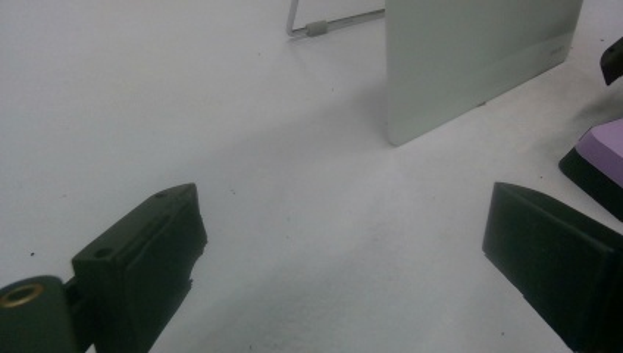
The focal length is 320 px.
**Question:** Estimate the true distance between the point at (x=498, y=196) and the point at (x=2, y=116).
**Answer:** 25.5 centimeters

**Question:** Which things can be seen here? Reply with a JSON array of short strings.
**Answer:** ["dark gripper fingers", "pale grey-green panel", "bent metal wire", "purple and black object", "pale speckled surface"]

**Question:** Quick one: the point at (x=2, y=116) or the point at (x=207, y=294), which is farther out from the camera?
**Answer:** the point at (x=2, y=116)

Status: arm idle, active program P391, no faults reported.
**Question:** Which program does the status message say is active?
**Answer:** The active program is P391.

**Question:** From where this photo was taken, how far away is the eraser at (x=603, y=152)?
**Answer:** 16.5 centimeters

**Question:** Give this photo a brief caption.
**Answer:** Gripper facing a pale upright panel

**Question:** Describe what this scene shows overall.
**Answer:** A camera looks down past two dark gripper fingers at a pale, lightly speckled surface. A flat, pale grey-green panel stands near the top, with a bent metal wire beside it. At the right edge there is a partly visible purple and black object.

